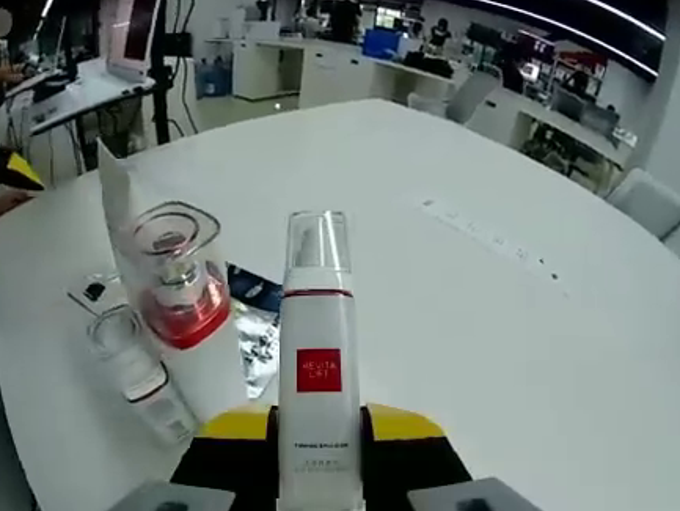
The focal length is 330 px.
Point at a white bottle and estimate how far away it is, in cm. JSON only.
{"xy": [319, 384], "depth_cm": 10.7}
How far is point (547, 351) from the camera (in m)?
0.292
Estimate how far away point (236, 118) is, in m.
2.843
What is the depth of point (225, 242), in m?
0.378
